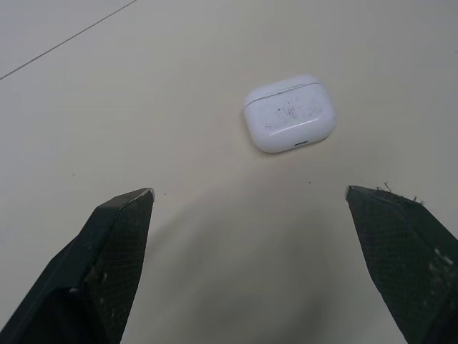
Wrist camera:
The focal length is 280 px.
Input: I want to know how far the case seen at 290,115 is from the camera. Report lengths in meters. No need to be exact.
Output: Its depth is about 0.15 m.
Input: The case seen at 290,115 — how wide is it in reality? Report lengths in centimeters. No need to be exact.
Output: 5 cm or so.
